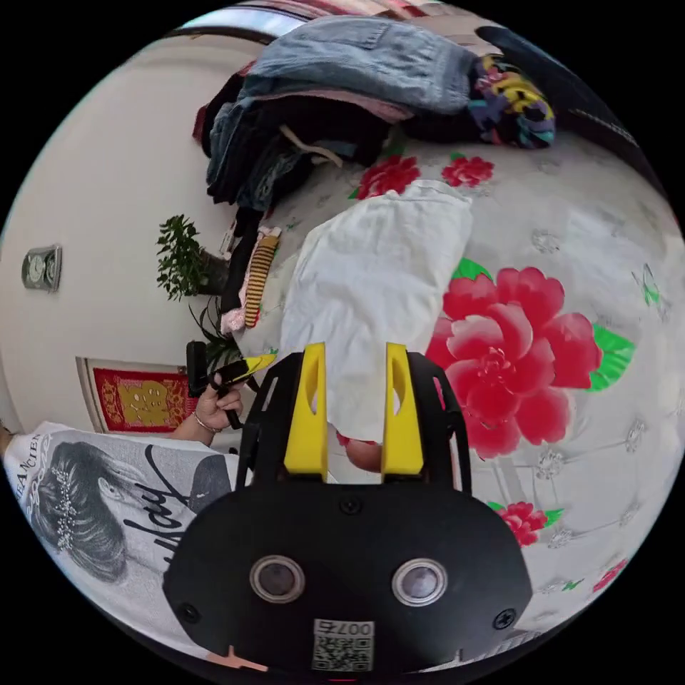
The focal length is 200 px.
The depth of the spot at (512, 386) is 16.2 centimeters.
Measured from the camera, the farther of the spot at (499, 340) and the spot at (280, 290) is the spot at (280, 290).
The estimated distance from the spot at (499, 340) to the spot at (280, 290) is 51.8 centimeters.
